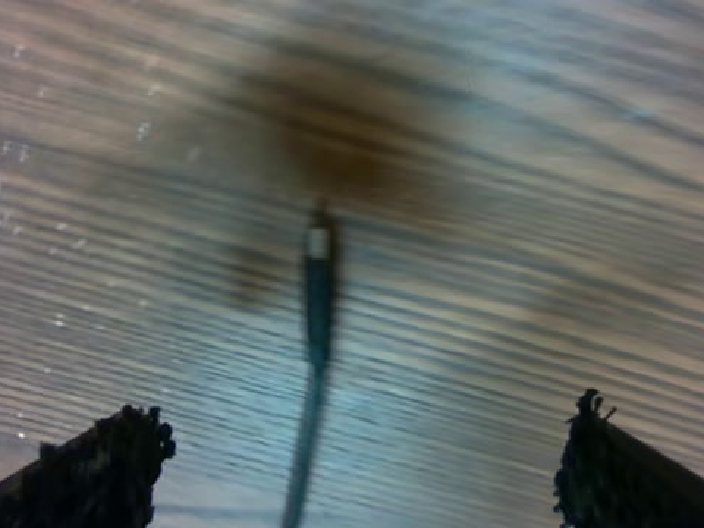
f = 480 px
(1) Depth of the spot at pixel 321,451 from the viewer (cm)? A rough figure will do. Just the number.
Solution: 14
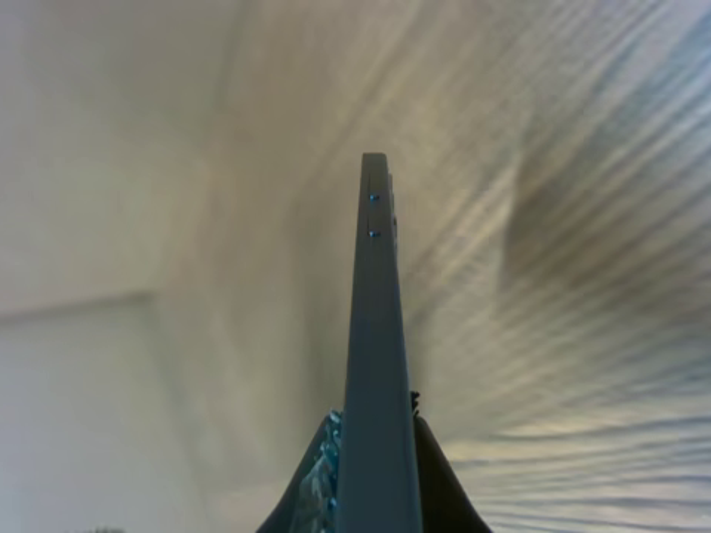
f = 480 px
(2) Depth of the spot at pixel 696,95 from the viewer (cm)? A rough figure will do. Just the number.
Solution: 15
